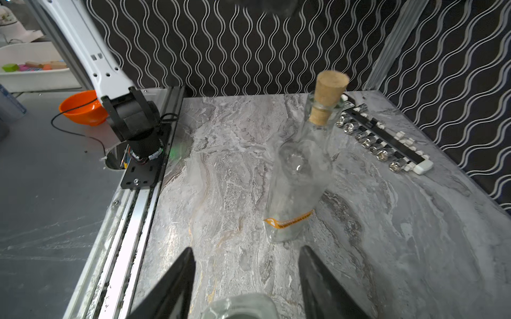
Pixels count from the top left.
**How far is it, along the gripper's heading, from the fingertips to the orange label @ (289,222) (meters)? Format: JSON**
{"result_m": 0.123}

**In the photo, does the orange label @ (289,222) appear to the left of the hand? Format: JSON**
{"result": false}

